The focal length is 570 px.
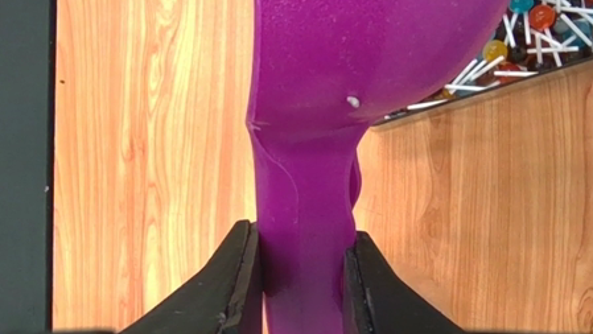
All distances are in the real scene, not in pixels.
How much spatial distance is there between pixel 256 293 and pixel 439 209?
0.27 meters

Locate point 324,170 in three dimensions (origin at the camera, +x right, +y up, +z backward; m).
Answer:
(0.006, -0.001, -0.113)

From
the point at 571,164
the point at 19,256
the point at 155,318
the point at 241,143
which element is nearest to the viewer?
the point at 155,318

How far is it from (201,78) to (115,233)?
4.83 inches

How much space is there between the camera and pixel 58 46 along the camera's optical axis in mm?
406

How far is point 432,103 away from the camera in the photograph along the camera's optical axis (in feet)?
1.11

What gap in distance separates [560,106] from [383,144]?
0.363 ft

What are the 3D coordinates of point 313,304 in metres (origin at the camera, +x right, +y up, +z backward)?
(0.004, -0.032, -0.130)

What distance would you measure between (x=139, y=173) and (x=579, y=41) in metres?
0.29

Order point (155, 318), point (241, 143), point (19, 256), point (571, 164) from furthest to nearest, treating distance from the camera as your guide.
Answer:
point (19, 256)
point (241, 143)
point (571, 164)
point (155, 318)

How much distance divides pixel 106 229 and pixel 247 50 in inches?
6.20

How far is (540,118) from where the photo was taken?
0.35 metres

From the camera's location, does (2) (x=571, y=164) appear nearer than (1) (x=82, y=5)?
Yes

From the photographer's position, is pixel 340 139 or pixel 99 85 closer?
pixel 340 139

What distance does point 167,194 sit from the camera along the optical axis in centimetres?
39.1

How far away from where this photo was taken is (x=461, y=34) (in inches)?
3.52

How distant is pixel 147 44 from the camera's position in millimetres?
395

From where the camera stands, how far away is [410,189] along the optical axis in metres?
0.36

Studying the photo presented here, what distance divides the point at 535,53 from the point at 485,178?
3.17 inches

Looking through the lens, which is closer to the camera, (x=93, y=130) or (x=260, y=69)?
(x=260, y=69)

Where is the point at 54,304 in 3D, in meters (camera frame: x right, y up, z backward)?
(-0.171, -0.098, -0.404)

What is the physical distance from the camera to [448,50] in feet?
0.30

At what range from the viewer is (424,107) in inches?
13.57
